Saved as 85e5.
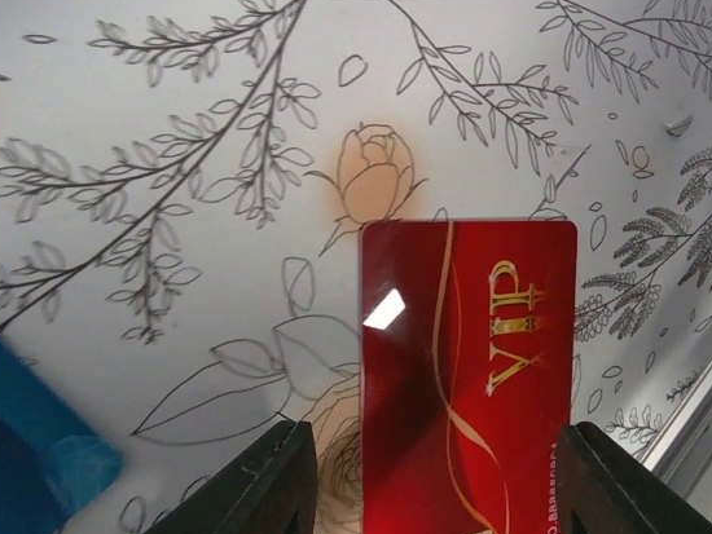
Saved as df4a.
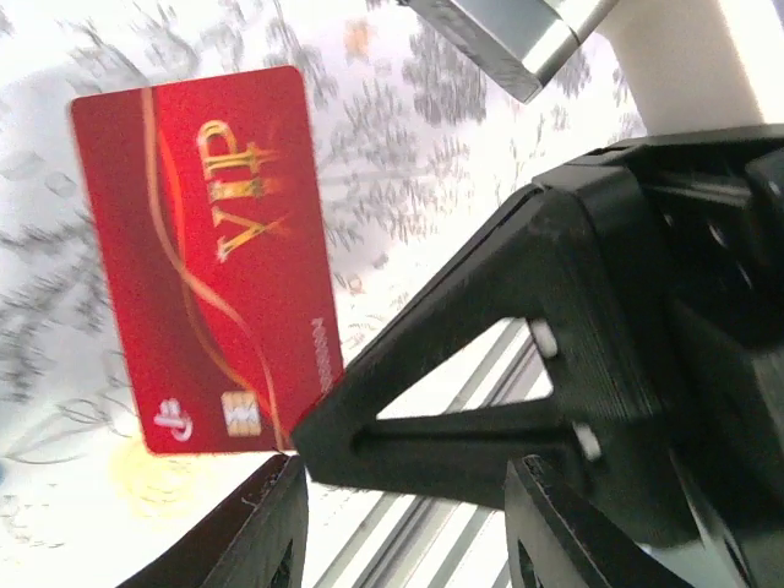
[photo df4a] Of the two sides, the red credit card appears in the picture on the left.
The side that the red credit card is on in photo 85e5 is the right.
